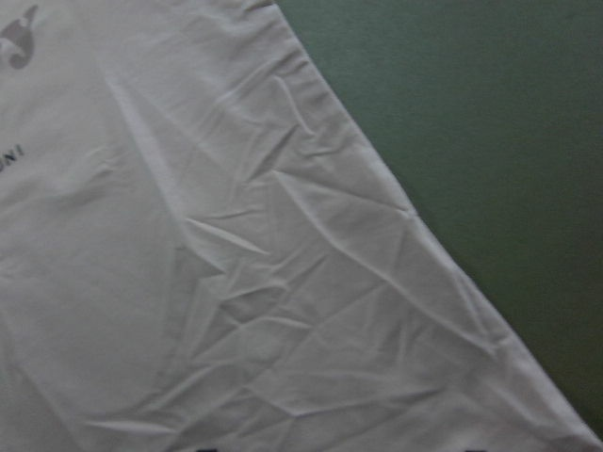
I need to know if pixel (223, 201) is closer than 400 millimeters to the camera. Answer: yes
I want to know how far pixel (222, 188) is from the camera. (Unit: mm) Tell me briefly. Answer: Estimated at 242 millimeters.
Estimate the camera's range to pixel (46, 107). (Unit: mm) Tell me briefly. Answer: Estimated at 288 millimeters.
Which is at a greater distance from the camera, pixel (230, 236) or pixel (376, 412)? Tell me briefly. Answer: Farther: pixel (230, 236)
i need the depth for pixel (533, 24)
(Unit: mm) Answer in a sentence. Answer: I'd estimate 222 millimeters.
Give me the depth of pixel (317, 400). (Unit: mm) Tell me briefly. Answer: 205 millimeters or so.
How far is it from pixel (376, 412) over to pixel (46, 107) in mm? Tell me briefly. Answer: About 276 millimeters apart.
